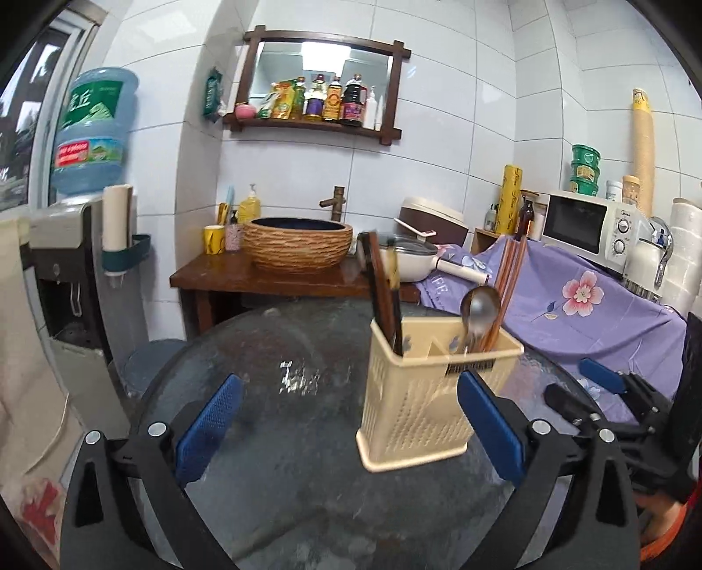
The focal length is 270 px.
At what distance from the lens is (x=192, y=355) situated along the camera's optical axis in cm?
39.1

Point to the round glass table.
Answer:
[271,421]

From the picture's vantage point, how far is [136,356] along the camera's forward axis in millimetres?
678

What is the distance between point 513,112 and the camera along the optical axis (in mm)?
1061

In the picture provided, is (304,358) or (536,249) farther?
(536,249)

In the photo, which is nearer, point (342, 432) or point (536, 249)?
point (342, 432)

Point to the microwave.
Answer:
(588, 227)

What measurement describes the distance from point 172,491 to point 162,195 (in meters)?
0.898

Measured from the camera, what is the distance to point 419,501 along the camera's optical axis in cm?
21.5

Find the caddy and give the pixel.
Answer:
(422,403)

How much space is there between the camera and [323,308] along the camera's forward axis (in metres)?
0.642

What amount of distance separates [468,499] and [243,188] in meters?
1.252

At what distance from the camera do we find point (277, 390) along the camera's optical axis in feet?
1.183

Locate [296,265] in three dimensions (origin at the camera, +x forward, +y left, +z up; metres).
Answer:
(0.805, 0.166, 0.091)

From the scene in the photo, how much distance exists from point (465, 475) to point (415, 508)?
7.9 cm

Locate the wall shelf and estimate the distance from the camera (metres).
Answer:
(315, 124), 0.929 metres

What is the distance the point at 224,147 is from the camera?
0.970 m

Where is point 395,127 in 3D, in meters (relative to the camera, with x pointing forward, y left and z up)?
(1.055, -0.205, 0.776)

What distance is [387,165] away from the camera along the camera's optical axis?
3.676 ft

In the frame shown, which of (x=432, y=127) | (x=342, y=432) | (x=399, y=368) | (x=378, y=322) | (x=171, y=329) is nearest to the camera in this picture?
(x=399, y=368)

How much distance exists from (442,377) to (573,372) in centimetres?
68.2
